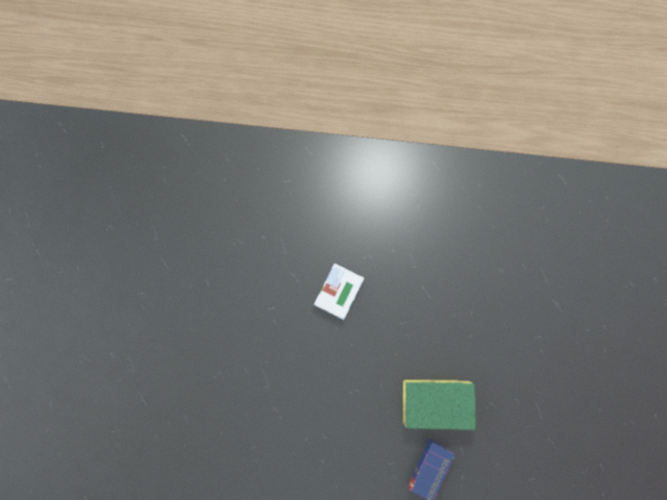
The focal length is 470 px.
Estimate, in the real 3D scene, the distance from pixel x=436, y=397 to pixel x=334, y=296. 0.183 meters.
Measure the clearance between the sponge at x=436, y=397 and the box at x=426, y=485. 0.016 meters.
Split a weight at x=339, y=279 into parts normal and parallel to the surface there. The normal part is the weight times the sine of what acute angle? 90°.
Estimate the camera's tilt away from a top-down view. 9°.
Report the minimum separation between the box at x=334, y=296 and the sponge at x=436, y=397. 0.113 meters.
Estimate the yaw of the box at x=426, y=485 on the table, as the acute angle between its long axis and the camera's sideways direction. 62°.
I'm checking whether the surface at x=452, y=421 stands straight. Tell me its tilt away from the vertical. 90°.
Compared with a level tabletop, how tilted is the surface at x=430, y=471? 0°.
